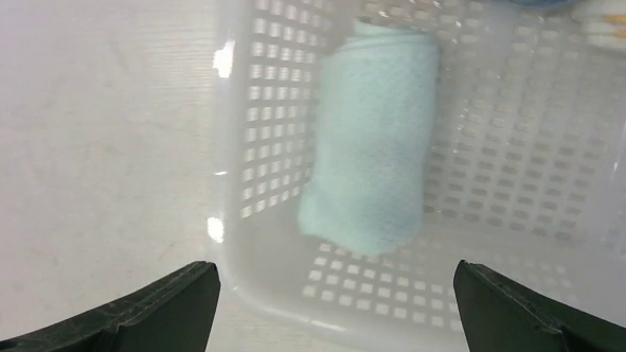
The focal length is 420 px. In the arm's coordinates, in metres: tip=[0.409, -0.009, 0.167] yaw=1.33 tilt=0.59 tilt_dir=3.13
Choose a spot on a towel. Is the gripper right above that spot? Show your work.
Towel: at (375, 117)
Spot straight below the gripper: (355, 198)
Gap right in the picture ~ 0.010 m
Gap up in the picture ~ 0.045 m
Picture right, in the arm's axes = (cos(yaw), sin(yaw)) = (cos(1.33), sin(1.33)) = (0.238, 0.971)
Picture up, in the arm's axes = (-sin(yaw), cos(yaw)) = (-0.971, 0.238)
Move = gap right * picture right + gap up * picture up = 0.010 * (0.238, 0.971) + 0.045 * (-0.971, 0.238) = (-0.041, 0.020) m
Goal = tip + move = (0.409, -0.009) + (-0.041, 0.020) = (0.368, 0.011) m
Distance to move = sqrt((-0.041)**2 + 0.020**2) = 0.046 m
Lined up (within 0.02 m)? 0.046 >= 0.02, so no
